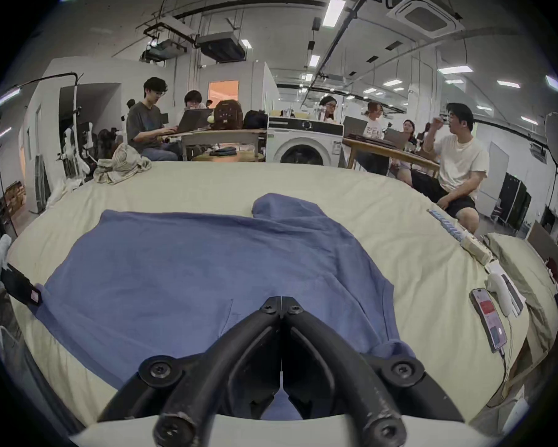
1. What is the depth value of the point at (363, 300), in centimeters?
22.5cm
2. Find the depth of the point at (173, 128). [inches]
47.4in
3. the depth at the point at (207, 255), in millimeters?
284mm
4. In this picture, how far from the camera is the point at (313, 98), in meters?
5.905m
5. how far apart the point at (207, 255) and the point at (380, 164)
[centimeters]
220.1cm
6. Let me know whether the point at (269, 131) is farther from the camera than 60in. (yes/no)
no
